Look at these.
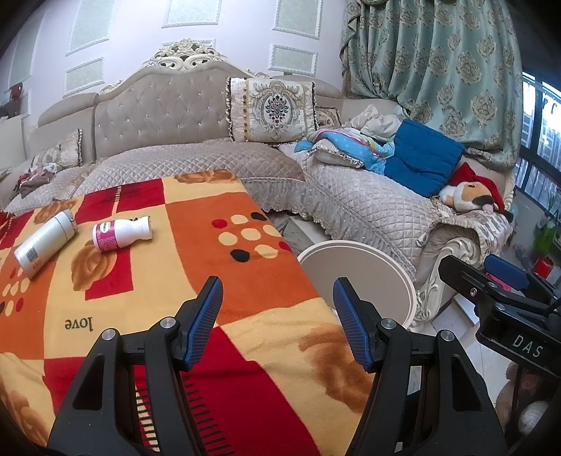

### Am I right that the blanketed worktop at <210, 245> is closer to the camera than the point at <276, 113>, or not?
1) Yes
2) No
1)

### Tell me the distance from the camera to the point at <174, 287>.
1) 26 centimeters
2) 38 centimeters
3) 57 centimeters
1)

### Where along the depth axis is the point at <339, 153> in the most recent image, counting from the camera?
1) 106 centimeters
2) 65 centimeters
1)

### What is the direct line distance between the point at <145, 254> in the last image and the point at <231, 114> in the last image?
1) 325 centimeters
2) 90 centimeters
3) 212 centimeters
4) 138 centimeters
4)

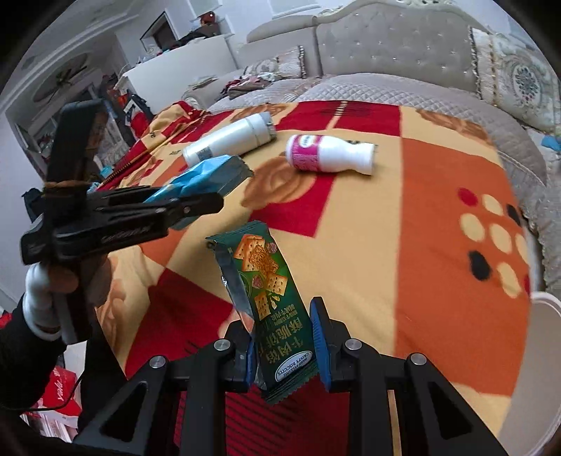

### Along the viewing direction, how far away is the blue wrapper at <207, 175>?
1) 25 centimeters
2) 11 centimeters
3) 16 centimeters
3)

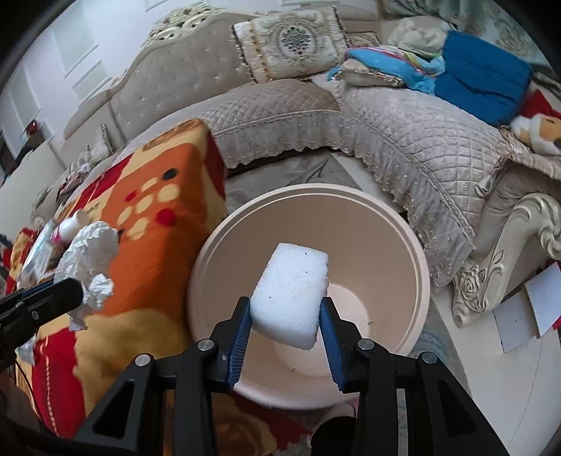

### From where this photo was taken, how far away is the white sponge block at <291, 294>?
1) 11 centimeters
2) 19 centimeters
1)

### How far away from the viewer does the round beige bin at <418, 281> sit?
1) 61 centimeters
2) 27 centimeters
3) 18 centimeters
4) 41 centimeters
3)

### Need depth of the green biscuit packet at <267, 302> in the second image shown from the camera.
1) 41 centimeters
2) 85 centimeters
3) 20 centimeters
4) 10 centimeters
4)

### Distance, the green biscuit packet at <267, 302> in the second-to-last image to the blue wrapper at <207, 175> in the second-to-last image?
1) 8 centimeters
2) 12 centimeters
2)

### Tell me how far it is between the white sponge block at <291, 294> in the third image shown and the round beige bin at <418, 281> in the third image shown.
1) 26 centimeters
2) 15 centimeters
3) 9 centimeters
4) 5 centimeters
2)

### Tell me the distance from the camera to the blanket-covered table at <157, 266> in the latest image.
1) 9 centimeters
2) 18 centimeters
2)

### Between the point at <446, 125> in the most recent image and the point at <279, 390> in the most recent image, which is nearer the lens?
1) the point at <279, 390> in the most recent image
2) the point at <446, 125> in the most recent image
1)

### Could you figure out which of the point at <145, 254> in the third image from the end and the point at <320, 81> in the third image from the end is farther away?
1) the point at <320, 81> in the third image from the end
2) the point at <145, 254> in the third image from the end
1)

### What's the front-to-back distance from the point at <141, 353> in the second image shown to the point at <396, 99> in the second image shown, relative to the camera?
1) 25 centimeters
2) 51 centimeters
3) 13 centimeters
2)

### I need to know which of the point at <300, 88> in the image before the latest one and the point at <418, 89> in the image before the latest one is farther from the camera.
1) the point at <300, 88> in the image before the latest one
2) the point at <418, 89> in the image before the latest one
1)

